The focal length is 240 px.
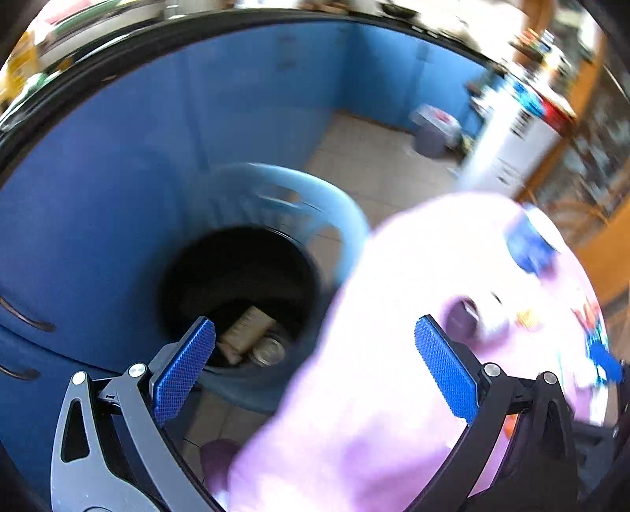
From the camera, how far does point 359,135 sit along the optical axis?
4.814ft

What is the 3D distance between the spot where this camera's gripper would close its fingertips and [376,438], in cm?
11.4

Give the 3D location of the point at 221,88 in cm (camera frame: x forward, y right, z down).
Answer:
(33.4, -16.3, -29.4)

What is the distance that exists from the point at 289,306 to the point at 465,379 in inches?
18.07

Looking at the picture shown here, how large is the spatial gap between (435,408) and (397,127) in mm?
1826

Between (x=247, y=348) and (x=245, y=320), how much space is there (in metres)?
0.06

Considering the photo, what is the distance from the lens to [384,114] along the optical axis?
1492 millimetres

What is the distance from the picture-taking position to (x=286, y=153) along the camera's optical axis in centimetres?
82.3

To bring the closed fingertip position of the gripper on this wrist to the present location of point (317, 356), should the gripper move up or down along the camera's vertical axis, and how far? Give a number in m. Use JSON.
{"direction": "down", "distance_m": 0.048}

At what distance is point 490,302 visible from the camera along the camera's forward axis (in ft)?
0.51

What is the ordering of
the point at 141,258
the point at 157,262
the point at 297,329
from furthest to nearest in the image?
the point at 297,329
the point at 157,262
the point at 141,258

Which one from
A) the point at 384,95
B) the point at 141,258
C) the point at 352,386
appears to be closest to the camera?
the point at 352,386

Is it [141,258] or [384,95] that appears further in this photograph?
[384,95]

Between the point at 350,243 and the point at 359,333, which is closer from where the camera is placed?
the point at 359,333

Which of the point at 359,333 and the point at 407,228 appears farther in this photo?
the point at 407,228

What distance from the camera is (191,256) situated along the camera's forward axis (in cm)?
34.2

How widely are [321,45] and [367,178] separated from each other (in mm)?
734

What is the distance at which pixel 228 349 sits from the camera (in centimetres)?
45.7

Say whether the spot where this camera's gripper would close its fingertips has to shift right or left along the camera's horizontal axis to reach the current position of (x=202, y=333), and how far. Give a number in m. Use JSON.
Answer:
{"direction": "left", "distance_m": 0.046}

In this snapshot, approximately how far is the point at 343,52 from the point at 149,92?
133.3 centimetres

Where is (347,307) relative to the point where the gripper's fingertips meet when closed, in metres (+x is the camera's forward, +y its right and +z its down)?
(0.071, 0.029, 0.010)

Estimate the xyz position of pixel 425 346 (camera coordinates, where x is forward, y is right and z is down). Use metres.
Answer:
(0.095, 0.050, 0.041)

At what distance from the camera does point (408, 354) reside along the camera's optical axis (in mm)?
179

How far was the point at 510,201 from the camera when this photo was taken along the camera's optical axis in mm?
304

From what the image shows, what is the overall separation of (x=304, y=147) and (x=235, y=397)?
1018mm

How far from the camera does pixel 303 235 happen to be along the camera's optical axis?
0.39 metres

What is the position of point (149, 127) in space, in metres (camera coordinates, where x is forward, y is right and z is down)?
(0.228, -0.212, -0.165)
